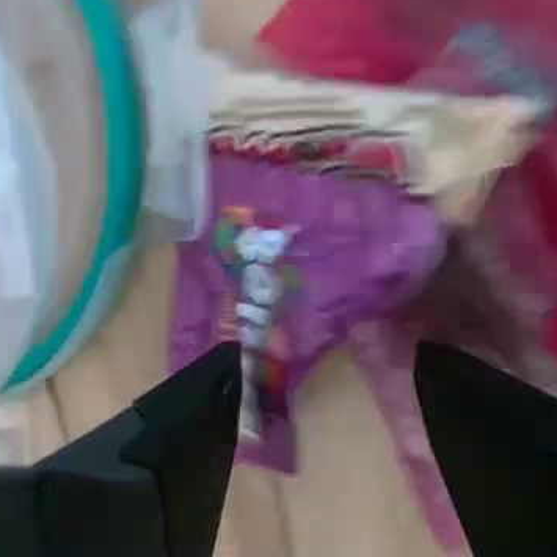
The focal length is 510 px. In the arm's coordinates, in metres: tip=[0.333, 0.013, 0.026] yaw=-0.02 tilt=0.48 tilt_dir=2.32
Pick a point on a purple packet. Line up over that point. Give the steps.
Purple packet: at (291, 294)
Going straight down, the gripper lands at: (357, 350)
Gap right in the image ≈ -0.010 m
Gap up in the image ≈ 0.016 m
Image right, in the arm's axes = (cos(yaw), sin(yaw)) = (cos(-0.02), sin(-0.02)) = (1.000, -0.020)
Image up, in the arm's axes = (-sin(yaw), cos(yaw)) = (0.020, 1.000)
Move = gap right × image right + gap up × image up = -0.010 × (1.000, -0.020) + 0.016 × (0.020, 1.000) = (-0.010, 0.016) m
Goal = tip + move = (0.333, 0.013) + (-0.010, 0.016) = (0.323, 0.029) m
Length of the move = √((-0.010)² + 0.016²) = 0.019 m
Lined up before moving (within 0.02 m)? 0.019 < 0.02, so yes
